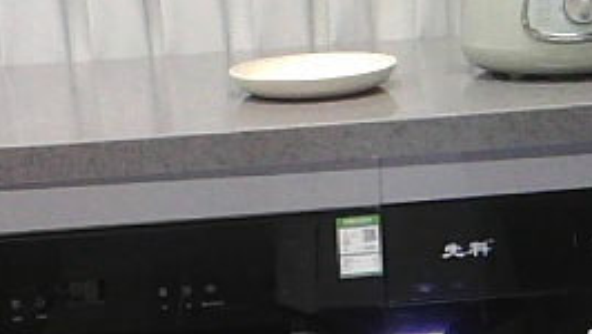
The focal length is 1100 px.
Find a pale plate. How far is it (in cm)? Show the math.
Pixel: (265, 81)
Edges: (237, 82), (390, 69)
Span in pixels = sqrt((390 - 237)^2 + (82 - 69)^2) = 154 px
Actual span: about 17.0 cm
Distance from the camera = focal length * actual span / span in pixels = 1100 * 17.0 / 154 = 121.4 cm
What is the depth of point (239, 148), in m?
1.08
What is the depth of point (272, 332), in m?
1.15
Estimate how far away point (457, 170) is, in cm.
110.6
